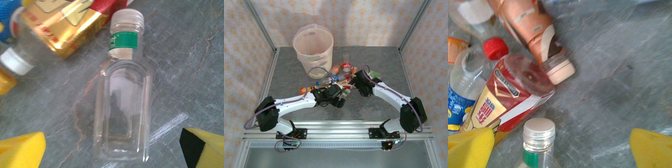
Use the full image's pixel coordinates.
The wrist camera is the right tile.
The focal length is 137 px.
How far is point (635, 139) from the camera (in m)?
0.09
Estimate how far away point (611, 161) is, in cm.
17.3
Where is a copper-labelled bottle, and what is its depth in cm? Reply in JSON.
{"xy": [532, 28], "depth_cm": 14.5}
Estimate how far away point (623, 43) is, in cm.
15.4
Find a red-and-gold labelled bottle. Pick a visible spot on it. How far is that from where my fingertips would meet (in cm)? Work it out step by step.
Where the fingertips would meet: pixel (562, 134), depth: about 9.3 cm
Red-and-gold labelled bottle: pixel (507, 102), depth: about 14.5 cm
Forward = object depth - fingertip depth = 14.5 - 9.3 = 5.2 cm
Right of the fingertips: about -5.8 cm
Down from the fingertips: about -1.5 cm
Straight-line distance = sqrt(forward^2 + right^2 + down^2) = sqrt(5.2^2 + (-5.8)^2 + (-1.5)^2) = 7.9 cm
